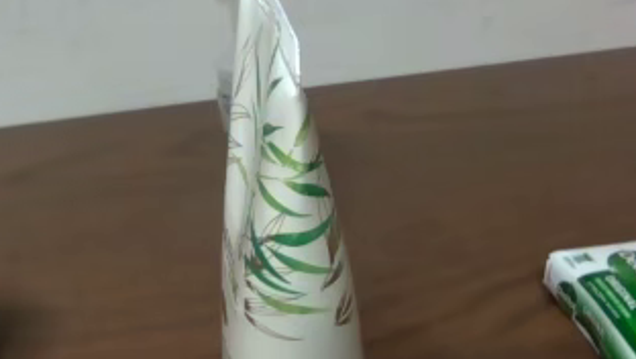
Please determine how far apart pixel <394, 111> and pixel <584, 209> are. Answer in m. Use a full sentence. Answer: As the crow flies, pixel <394, 111> to pixel <584, 209> is 0.185 meters.
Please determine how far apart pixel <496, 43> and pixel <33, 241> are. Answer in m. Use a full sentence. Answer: As the crow flies, pixel <496, 43> to pixel <33, 241> is 0.437 meters.
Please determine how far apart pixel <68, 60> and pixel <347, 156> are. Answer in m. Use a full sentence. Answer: As the crow flies, pixel <68, 60> to pixel <347, 156> is 0.256 meters.
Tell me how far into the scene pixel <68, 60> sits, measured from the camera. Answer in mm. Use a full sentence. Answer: Relative to the camera, pixel <68, 60> sits at a depth of 551 millimeters.
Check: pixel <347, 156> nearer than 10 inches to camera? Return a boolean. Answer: false
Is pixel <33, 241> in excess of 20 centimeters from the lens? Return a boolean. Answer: true
